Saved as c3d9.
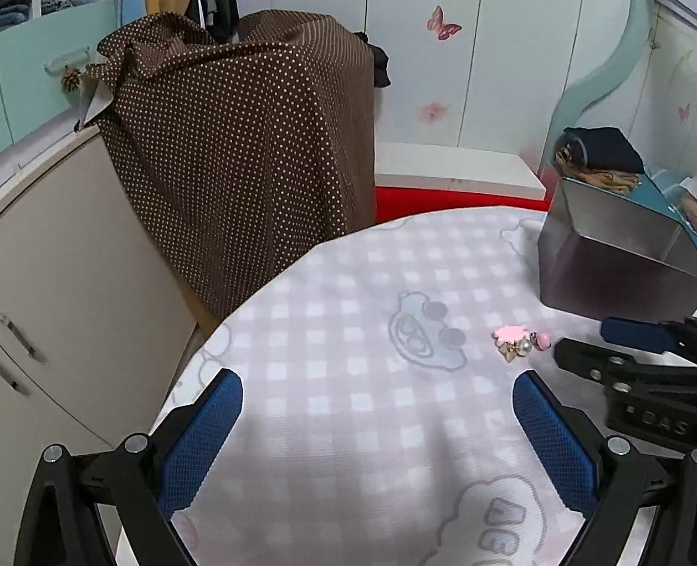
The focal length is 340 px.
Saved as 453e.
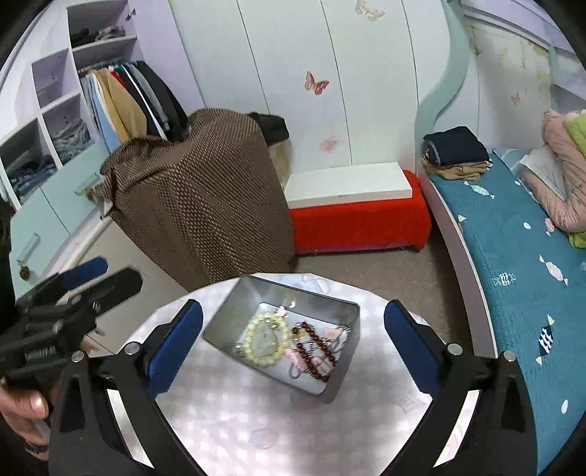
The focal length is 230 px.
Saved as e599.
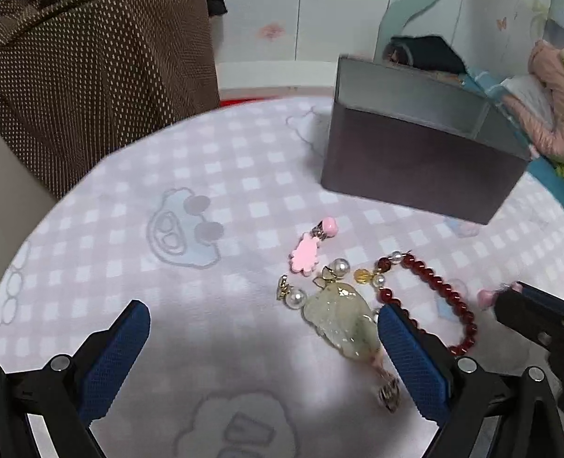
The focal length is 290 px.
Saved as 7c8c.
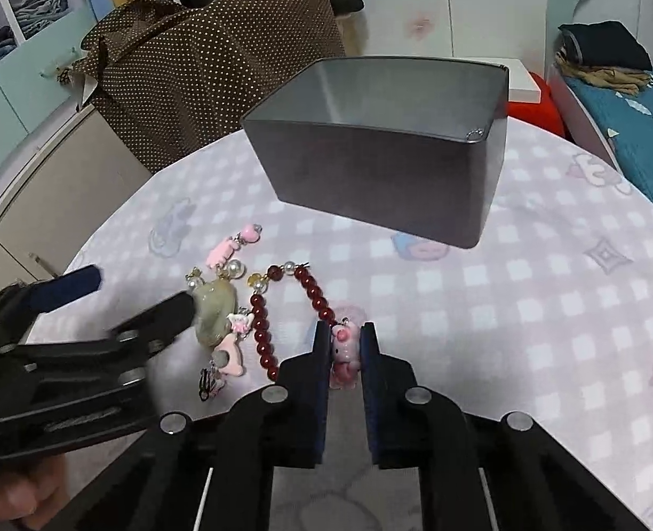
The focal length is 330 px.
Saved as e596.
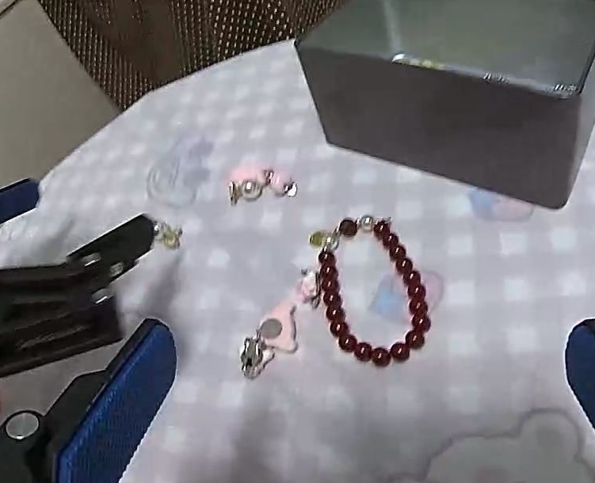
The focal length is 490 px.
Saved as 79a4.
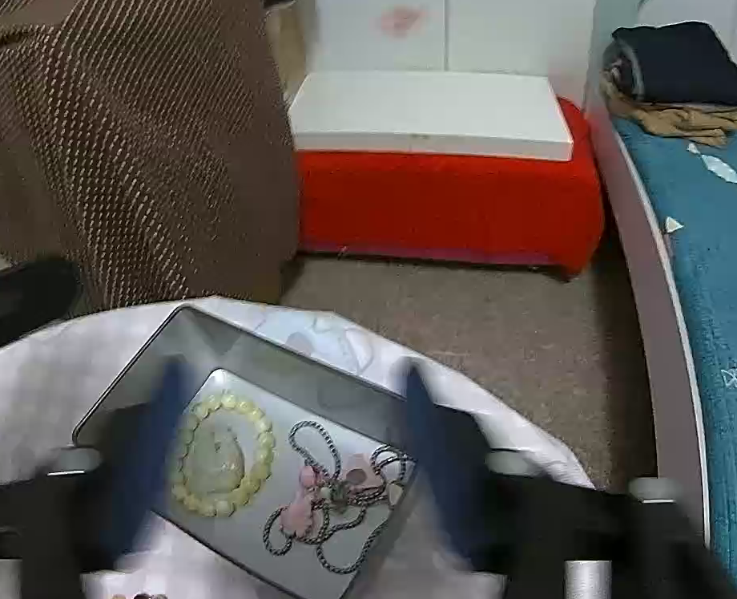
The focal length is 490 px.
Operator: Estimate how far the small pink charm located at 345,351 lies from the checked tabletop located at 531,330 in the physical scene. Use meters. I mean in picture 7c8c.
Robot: 0.087
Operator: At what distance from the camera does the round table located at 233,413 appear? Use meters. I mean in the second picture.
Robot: 0.197
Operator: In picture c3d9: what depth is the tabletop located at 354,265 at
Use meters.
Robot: 0.265
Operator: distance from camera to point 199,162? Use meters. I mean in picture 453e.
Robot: 0.584
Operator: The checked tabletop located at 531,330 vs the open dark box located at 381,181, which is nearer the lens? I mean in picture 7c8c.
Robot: checked tabletop
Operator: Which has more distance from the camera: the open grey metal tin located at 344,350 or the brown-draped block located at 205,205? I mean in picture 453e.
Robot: brown-draped block
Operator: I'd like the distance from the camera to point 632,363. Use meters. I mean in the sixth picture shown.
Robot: 1.043
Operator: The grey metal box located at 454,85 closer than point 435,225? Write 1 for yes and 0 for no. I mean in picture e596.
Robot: 1
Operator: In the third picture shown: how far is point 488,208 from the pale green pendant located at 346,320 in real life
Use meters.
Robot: 0.139
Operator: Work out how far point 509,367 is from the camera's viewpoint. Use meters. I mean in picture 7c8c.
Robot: 0.125
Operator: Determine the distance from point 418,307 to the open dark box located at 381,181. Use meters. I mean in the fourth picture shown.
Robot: 0.065
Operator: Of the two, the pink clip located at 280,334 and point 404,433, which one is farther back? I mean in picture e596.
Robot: pink clip located at 280,334
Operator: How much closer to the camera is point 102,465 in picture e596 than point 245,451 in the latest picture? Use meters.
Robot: 0.179
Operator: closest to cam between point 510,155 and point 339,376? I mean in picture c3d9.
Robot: point 339,376
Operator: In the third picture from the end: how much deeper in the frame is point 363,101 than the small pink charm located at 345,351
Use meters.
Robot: 0.096
